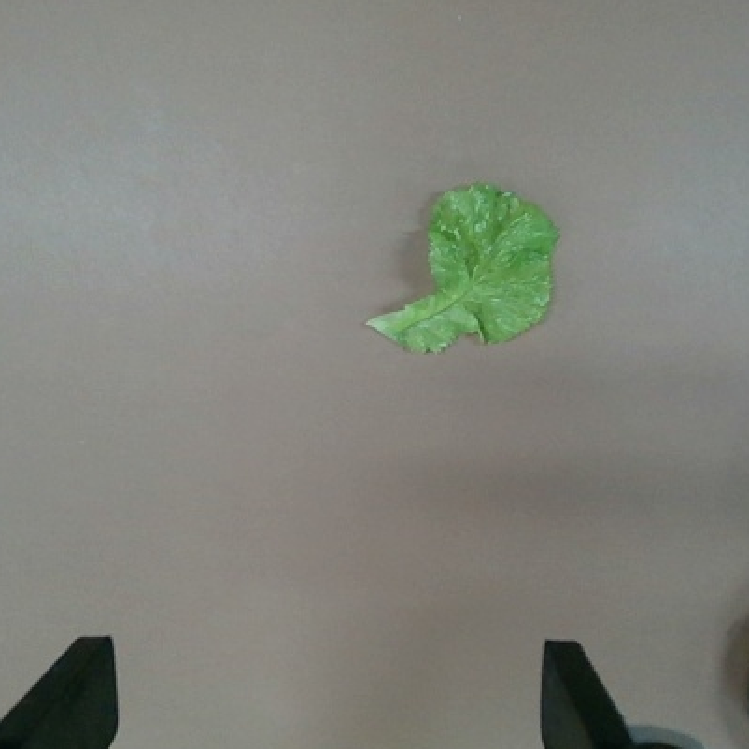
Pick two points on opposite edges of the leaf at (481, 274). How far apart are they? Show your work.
Real size ≈ 14.2 cm
Opposite edges: (437, 352), (523, 201)
Size in the image = √((523 - 437)² + (352 - 201)²) = 174 px
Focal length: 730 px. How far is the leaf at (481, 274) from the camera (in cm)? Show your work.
Distance = focal length × real size / size in the image = 730 × 14.2 / 174 = 59.6 cm
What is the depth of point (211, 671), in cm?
67.1
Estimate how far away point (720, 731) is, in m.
0.695
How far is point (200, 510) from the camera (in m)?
0.643
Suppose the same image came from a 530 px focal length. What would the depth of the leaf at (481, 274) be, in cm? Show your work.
Distance = focal length × real size / size in the image = 530 × 14.2 / 174 = 43.3 cm
